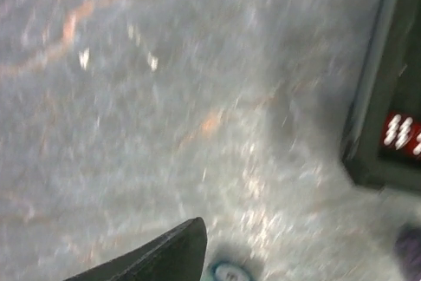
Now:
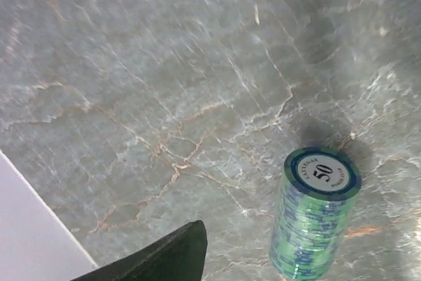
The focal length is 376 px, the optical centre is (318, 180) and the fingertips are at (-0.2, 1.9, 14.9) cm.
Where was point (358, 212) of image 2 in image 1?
out of view
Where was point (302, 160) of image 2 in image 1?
[219, 266]
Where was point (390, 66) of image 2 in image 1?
[280, 214]
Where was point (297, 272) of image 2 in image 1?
out of view
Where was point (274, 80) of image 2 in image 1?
[205, 214]
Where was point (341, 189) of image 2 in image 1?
out of view
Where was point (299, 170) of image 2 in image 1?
[217, 272]
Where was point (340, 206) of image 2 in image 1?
out of view
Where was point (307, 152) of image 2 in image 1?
[222, 262]
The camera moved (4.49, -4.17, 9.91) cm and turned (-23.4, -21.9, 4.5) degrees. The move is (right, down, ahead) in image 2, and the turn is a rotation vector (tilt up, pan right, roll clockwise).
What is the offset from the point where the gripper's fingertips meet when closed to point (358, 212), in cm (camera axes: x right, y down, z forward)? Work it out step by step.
Match in image 1: out of view, so can't triangulate
Estimated depth ~ 22.1 cm
Right of the camera = (x - centre x) * depth / focal length = (358 - 318) * 22.1 / 376 = 2.4 cm
Down from the camera = (y - centre y) * depth / focal length = (212 - 180) * 22.1 / 376 = 1.9 cm
From the fingertips = (right, down, depth) - fingertips = (2.4, 1.9, 22.1) - (-0.2, 1.9, 14.9) = (2.6, 0.0, 7.2) cm
Would the fingertips close on that exact spot? no
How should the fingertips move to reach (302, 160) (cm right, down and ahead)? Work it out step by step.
Match in image 1: (219, 266)
Lens distortion: small
Without the rotation = (219, 266) rotated by (23.4, 21.9, -4.5) degrees = (368, 110)
Parallax in x = 368 - 302 = 66 px
Pixels from centre = 368 - 318 = 50 px
Depth = (focal length * move right - pixels from centre * move ahead) / parallax = (376 * 4.49 - 50 * 9.91) / 66 = (1688.24 - 495.5) / 66 = 1192.74 / 66 = 18.1 cm
Right of the camera = (x - centre x) * depth / focal length = (302 - 318) * 18.1 / 376 = -0.8 cm
Down from the camera = (y - centre y) * depth / focal length = (160 - 180) * 18.1 / 376 = -1.0 cm
From the fingertips = (right, down, depth) - fingertips = (-0.8, -1.0, 18.1) - (-0.2, 1.9, 14.9) = (-0.6, -2.9, 3.2) cm
Would the fingertips close on that exact spot? no
